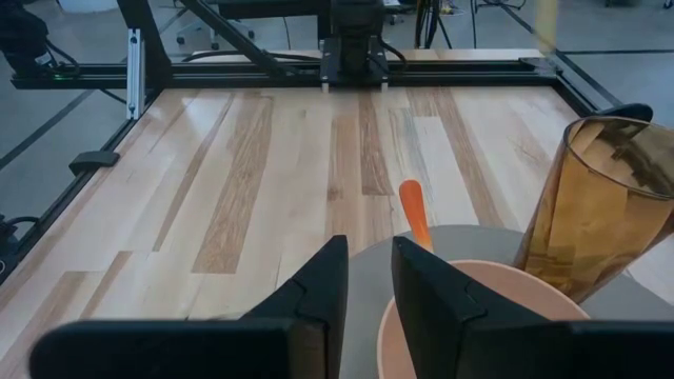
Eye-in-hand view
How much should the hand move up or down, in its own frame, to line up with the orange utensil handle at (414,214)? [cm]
Down: 4.8 cm

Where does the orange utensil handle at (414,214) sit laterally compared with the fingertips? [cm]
Right: 4.5 cm

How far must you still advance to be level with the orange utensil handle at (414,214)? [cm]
13.5 cm

